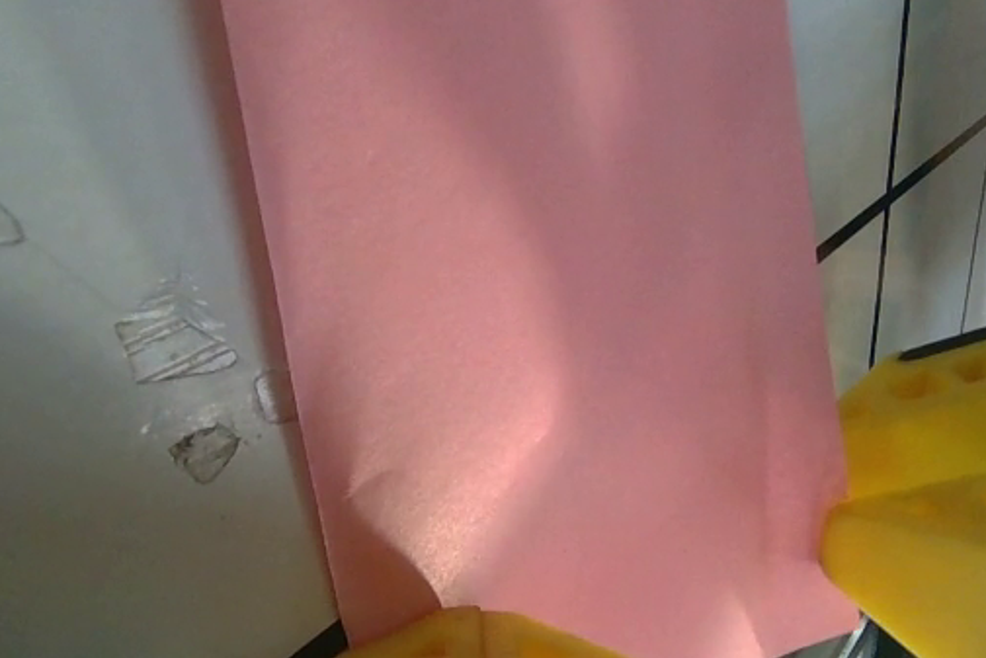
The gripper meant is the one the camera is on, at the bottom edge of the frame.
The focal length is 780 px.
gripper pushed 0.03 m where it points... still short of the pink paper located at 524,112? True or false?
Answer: false
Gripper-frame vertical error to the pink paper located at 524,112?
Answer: up by 0.060 m
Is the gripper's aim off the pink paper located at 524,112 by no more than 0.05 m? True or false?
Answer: false
